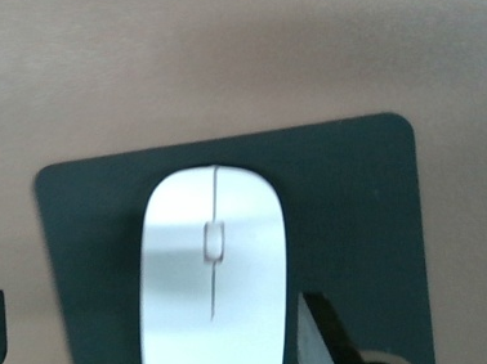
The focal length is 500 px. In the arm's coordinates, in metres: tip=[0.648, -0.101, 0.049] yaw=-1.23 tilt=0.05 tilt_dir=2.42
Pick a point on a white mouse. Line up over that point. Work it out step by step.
White mouse: pixel (211, 291)
Going straight down, the gripper lands at: (160, 281)
Error right in the picture: about 0.020 m
Error up in the picture: about -0.004 m
Picture right, in the arm's axes = (cos(yaw), sin(yaw)) = (cos(-1.23), sin(-1.23)) = (0.334, -0.942)
Picture up, in the arm's axes = (-sin(yaw), cos(yaw)) = (0.942, 0.334)
Move = error right * picture right + error up * picture up = 0.020 * (0.334, -0.942) + (-0.004) * (0.942, 0.334) = (0.003, -0.020) m
Goal = tip + move = (0.648, -0.101) + (0.003, -0.020) = (0.651, -0.121) m
Distance to move = sqrt(0.003^2 + (-0.020)^2) = 0.02022 m
Lined up before moving (within 0.02 m)? 0.02022 >= 0.02, so no
